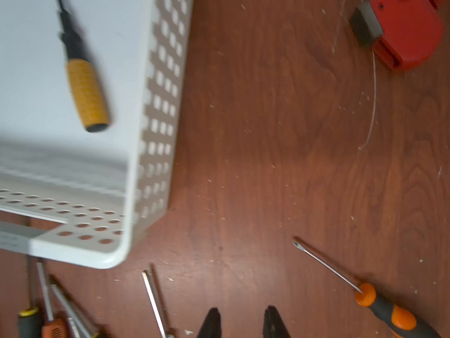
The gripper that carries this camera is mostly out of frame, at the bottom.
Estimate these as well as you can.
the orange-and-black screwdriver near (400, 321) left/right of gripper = right
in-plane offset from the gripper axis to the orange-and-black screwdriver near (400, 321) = right: 5.6 inches, then down: 4.1 inches
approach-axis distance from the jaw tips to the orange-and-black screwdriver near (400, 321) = 2.8 inches
